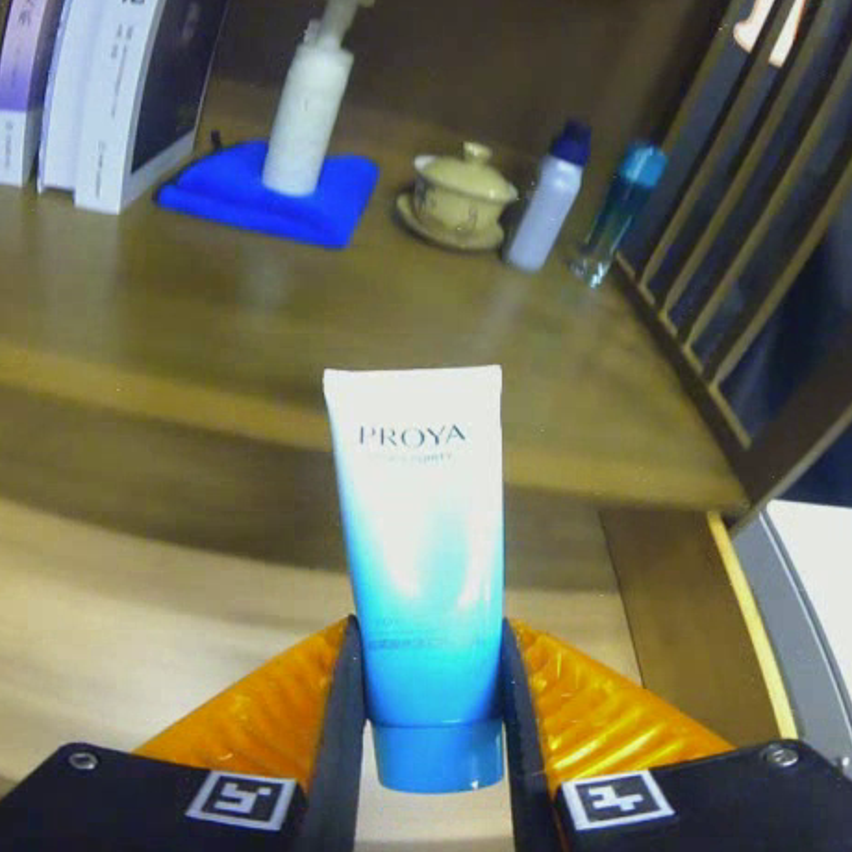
To sit in the horizontal centre of the image, should the open drawer near <6, 606> move right or left?
right

Which is it in the photo: is the cup to the left or to the right of the open drawer near <6, 606>?
right

With respect to the blue tube, is the open drawer near <6, 606> on the right or the left as seen in the photo?
left

Should the open drawer near <6, 606> go down or up in the frame in order to reach the cup?
up

For the cup to reach the open drawer near <6, 606>, which depth direction relative to the camera is needed: farther or closer?
closer

When the blue tube is moved to the cup, is the motion up or down in the image?
up

Robot gripper fingers open to 1 cm: is the blue tube narrow enough to fit between them?
no

Does the blue tube have to move farther from or closer to the camera to get to the cup?
farther

